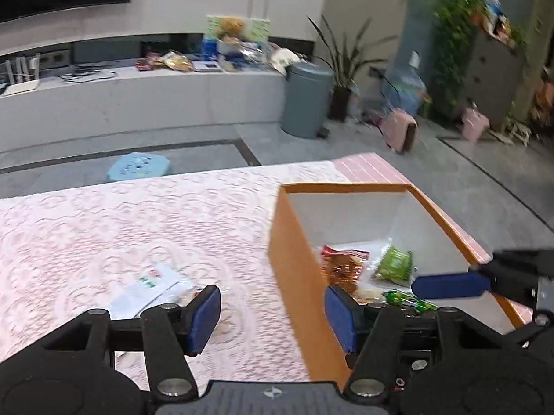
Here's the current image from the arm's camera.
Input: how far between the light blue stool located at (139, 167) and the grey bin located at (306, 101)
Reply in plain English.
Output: Straight-line distance, the light blue stool located at (139, 167) to the grey bin located at (306, 101): 96.5 cm.
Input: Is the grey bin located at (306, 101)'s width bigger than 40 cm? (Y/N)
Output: N
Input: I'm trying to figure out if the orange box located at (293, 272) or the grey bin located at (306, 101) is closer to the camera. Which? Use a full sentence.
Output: Of the orange box located at (293, 272) and the grey bin located at (306, 101), the shallower in depth is the orange box.
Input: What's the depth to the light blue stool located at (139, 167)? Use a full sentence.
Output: The camera is separated from the light blue stool located at (139, 167) by 105.2 cm.
